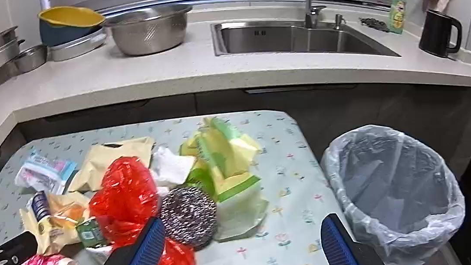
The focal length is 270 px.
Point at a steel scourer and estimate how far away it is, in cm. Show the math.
Pixel: (189, 215)
Opposite edges: (188, 186), (188, 246)
Span in the image = 246 - 186 = 60 px
Physical span ≈ 7.2 cm
Depth = focal length * physical span / span in the image = 270 * 7.2 / 60 = 32.4 cm
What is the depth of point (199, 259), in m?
0.298
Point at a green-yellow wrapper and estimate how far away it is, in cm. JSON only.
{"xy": [228, 160], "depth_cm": 31.4}
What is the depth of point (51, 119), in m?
0.547
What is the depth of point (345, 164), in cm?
48.7
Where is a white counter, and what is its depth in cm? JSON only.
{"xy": [172, 78], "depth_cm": 55.2}
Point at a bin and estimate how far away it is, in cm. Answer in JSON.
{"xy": [393, 191], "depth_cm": 51.7}
